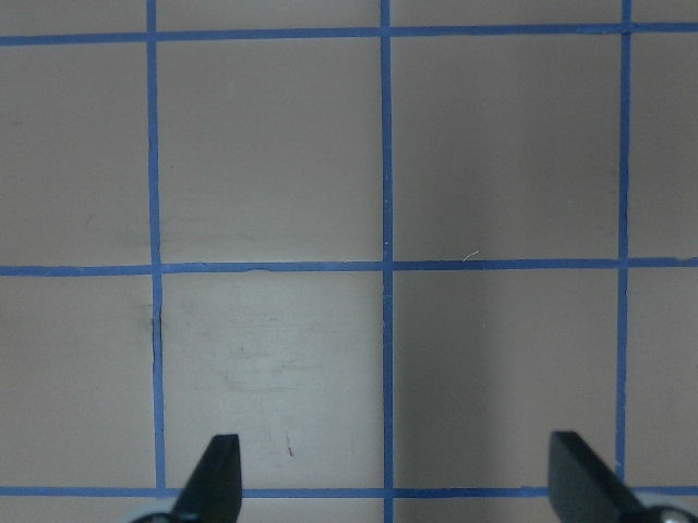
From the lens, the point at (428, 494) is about 528 mm away.
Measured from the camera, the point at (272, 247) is 523 mm away.
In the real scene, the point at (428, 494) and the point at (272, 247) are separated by 305 mm, point to point.
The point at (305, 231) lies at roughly 522 mm from the camera.
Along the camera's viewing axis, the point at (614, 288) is 518 mm out.
